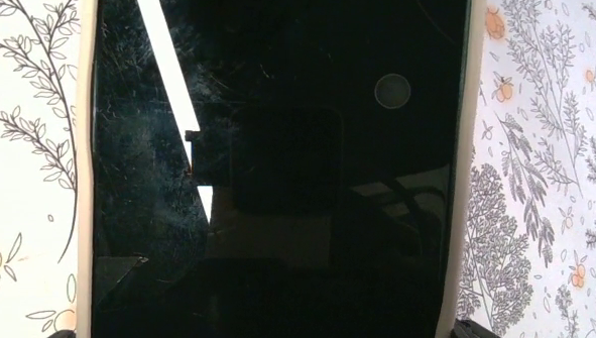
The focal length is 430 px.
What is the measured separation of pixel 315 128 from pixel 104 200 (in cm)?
4.2

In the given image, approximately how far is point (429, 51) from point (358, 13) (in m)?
0.015

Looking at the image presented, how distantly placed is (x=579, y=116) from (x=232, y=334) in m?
0.349

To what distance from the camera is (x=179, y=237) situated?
0.260 feet

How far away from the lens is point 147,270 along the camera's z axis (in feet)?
0.256

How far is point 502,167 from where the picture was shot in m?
0.294

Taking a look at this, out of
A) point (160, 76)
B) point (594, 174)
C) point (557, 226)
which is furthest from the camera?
point (594, 174)

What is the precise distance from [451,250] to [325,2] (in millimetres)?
54

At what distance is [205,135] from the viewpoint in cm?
8.0

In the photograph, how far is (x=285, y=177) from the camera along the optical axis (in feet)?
0.272

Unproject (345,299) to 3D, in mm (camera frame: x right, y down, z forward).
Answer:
(9, 25, 84)

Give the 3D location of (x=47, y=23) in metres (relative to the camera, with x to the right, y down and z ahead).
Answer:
(-0.101, -0.059, 0.168)

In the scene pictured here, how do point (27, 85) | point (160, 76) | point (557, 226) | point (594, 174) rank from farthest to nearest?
point (594, 174) → point (557, 226) → point (27, 85) → point (160, 76)

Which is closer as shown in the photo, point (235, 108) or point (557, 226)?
point (235, 108)

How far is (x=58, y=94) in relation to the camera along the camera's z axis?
16.7 centimetres

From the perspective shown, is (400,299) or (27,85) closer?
(400,299)

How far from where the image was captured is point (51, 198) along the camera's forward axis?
0.529 feet

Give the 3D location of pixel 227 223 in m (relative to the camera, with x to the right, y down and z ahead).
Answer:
(-0.013, 0.010, 0.081)

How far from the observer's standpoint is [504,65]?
0.306 meters

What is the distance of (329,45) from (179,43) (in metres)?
0.028

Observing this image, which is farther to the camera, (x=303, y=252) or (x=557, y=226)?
(x=557, y=226)

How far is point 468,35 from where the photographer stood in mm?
87

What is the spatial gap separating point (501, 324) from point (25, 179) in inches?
11.00
